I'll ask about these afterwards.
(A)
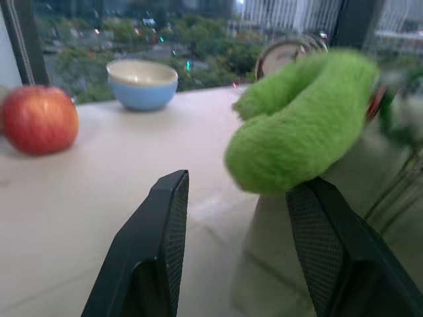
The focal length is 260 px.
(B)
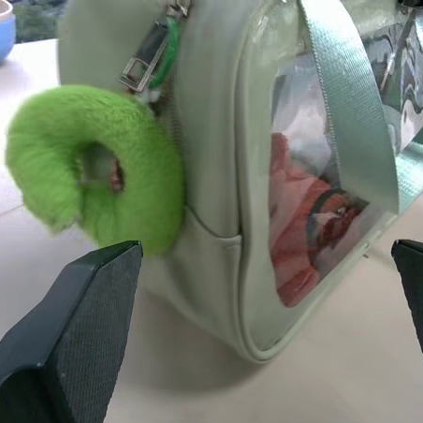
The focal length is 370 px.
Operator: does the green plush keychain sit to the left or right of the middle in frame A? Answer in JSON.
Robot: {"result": "right"}
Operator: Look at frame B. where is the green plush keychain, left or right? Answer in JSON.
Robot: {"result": "left"}
